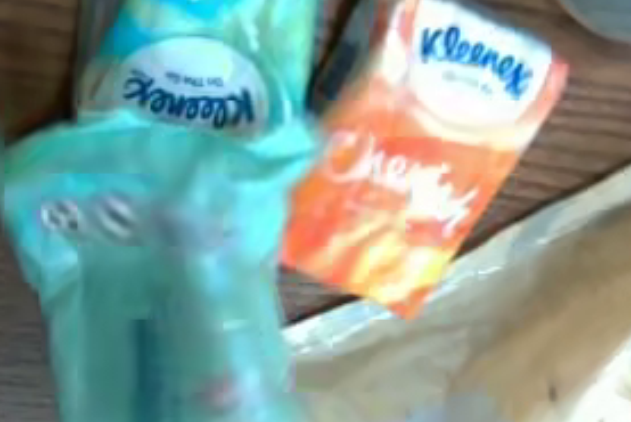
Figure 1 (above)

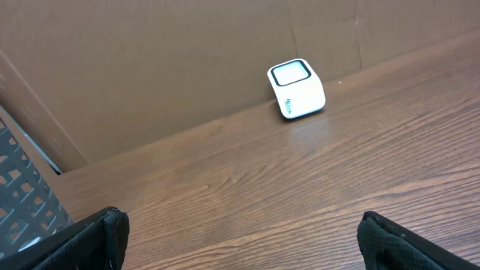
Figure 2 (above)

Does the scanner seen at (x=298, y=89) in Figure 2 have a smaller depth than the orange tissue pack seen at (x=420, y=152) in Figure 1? No.
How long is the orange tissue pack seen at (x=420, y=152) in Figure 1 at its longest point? 7.2 centimetres.
